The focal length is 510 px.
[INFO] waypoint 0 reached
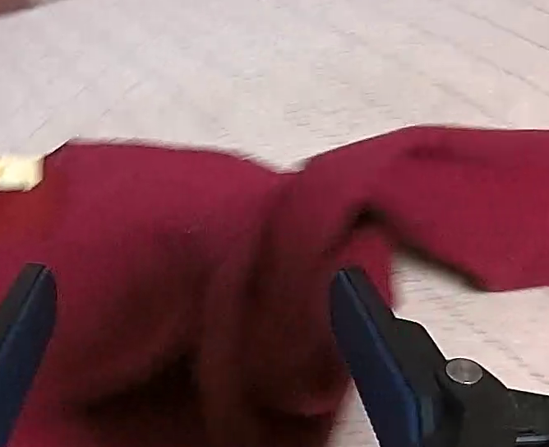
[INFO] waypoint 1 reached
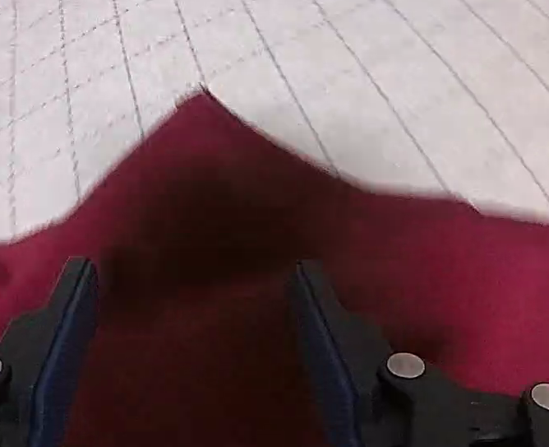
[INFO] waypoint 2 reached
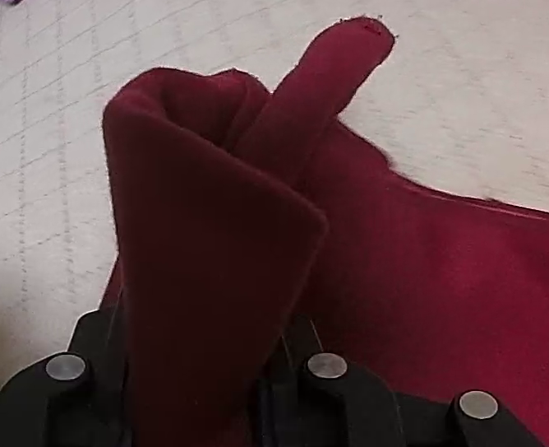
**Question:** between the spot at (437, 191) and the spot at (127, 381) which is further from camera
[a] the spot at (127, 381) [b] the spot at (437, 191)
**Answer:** b

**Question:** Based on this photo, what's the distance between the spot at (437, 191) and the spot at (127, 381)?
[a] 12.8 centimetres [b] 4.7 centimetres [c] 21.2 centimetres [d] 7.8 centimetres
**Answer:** c

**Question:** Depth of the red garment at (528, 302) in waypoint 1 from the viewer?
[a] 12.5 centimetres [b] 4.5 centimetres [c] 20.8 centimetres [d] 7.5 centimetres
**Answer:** a

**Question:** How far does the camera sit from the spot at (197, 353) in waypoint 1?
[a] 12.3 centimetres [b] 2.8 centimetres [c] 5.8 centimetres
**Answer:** a

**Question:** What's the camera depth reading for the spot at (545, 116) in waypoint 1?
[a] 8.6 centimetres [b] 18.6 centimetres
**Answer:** b

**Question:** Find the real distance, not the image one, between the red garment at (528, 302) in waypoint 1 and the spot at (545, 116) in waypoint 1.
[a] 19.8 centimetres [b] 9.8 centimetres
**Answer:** b

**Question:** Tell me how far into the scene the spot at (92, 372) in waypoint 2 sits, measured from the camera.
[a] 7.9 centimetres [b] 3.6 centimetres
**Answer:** a

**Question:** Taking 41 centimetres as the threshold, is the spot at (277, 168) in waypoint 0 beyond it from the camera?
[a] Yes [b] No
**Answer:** b

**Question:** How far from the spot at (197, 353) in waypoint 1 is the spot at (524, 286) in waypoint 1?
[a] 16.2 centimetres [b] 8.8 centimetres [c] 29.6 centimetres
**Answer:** b

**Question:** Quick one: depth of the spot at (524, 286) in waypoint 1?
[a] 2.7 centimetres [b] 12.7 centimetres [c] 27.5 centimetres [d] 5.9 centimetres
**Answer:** b

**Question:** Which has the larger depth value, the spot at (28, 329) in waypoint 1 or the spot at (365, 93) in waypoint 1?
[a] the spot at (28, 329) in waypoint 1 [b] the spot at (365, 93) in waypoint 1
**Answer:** b

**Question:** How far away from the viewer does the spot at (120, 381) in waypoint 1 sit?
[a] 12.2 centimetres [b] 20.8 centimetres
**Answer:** a

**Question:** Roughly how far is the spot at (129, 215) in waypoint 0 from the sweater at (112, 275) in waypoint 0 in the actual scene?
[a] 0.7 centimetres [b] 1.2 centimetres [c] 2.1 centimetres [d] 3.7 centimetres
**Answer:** d

